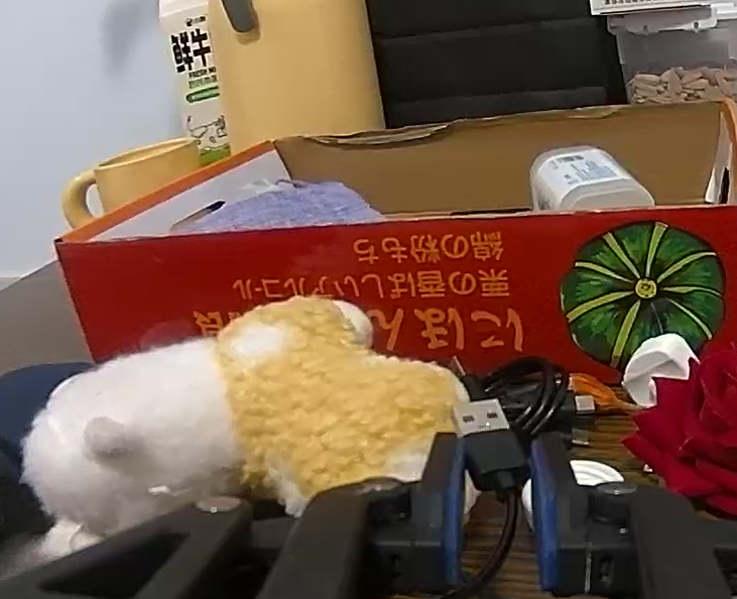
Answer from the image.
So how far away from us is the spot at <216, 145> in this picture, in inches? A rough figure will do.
29 in
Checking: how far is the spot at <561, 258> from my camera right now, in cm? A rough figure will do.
26 cm
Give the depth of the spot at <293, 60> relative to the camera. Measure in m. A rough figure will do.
0.58 m
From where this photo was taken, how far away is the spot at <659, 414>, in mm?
206 mm
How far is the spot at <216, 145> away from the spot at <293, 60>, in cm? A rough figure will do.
20 cm
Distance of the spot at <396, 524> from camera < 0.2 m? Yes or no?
yes
